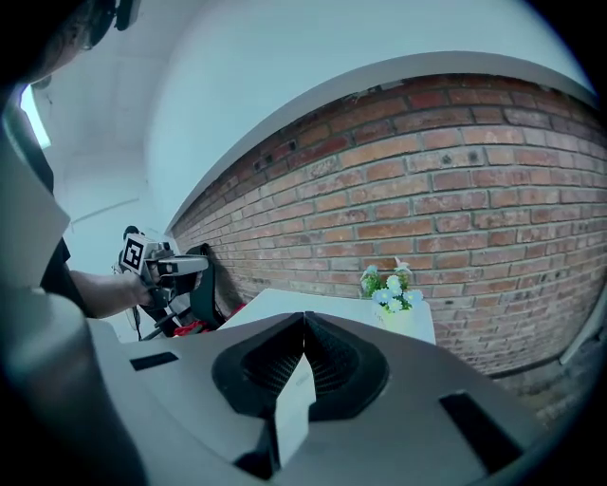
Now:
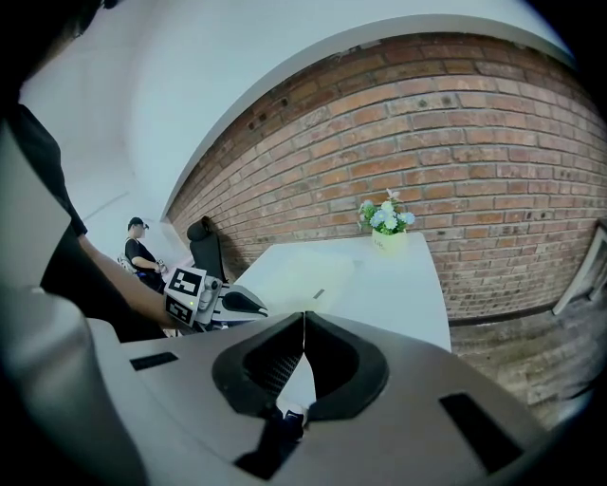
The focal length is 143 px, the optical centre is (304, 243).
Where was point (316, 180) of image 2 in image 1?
[318, 235]
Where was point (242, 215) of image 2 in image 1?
[240, 253]
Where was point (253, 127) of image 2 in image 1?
[259, 168]
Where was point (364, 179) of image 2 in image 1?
[371, 242]
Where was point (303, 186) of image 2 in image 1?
[304, 238]
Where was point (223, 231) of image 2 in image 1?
[220, 261]
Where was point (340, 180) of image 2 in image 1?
[343, 239]
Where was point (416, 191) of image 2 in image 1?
[428, 259]
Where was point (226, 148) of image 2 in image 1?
[231, 183]
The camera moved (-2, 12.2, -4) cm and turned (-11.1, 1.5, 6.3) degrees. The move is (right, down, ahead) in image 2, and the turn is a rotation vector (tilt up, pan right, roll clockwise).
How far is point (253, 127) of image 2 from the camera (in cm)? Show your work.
Match in image 1: (259, 168)
Lens distortion: too large to triangulate
Depth ≈ 53.4 cm
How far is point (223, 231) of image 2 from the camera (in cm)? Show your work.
Match in image 1: (220, 261)
Lens distortion: too large to triangulate
Depth ≈ 112.7 cm
